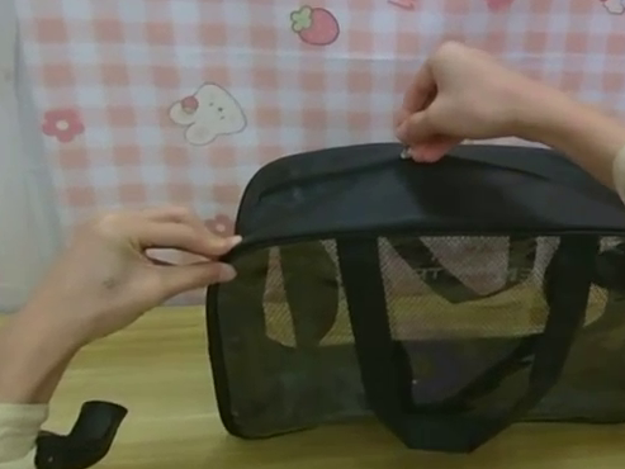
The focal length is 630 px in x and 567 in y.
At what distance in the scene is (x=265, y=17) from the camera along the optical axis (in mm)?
615

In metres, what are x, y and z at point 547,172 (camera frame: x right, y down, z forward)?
(0.166, -0.047, 0.433)

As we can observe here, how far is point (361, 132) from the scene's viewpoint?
672mm

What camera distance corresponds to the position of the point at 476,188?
442mm

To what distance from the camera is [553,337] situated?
44.7cm

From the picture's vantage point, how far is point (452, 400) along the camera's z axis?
535mm

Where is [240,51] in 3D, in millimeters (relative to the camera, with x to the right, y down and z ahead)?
(-71, -200, 639)

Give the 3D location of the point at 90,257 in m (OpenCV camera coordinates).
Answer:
(-0.124, 0.012, 0.416)

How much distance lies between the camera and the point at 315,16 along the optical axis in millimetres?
606

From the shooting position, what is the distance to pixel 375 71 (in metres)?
0.64

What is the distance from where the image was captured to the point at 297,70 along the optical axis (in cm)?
64.2

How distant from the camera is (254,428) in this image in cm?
57.7
